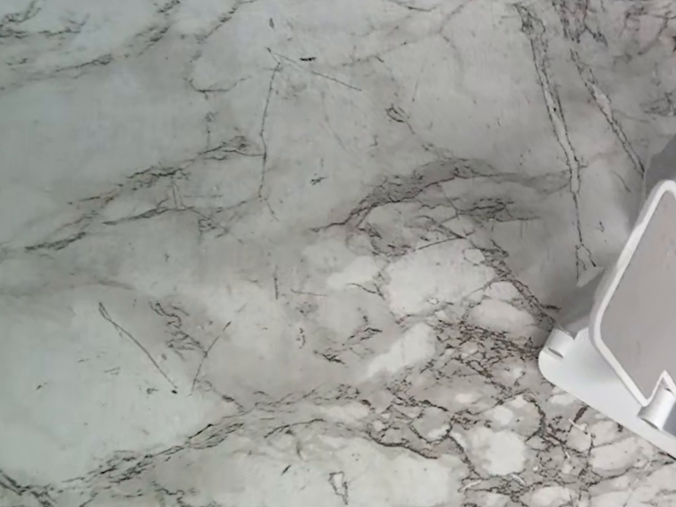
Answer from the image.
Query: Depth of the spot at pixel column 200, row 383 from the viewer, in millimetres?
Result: 345
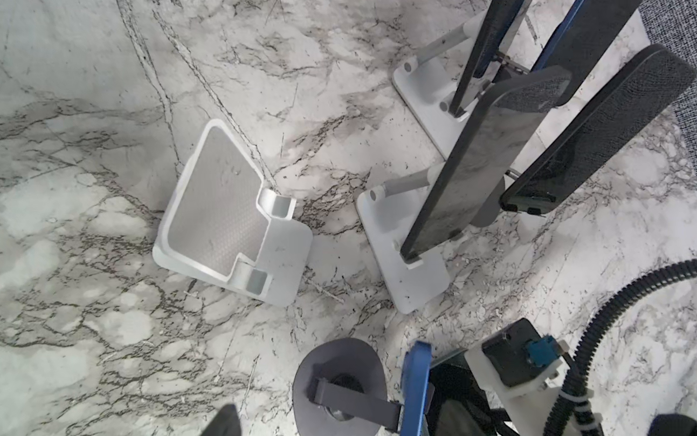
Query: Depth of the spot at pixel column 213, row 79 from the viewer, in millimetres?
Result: 297
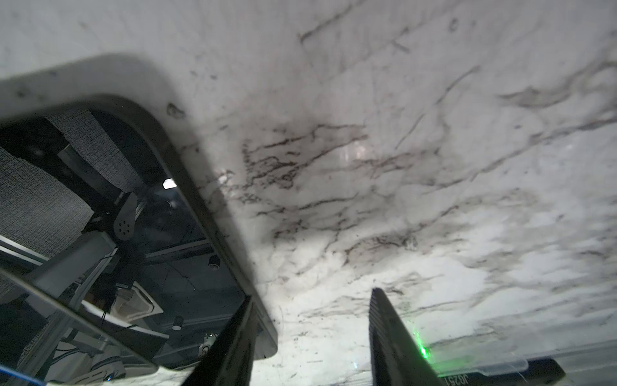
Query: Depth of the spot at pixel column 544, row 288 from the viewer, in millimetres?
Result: 122
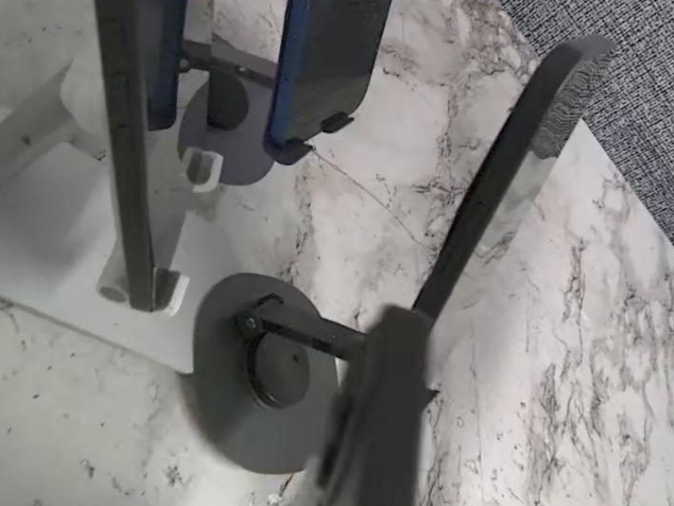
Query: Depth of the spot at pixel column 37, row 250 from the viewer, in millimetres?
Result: 229
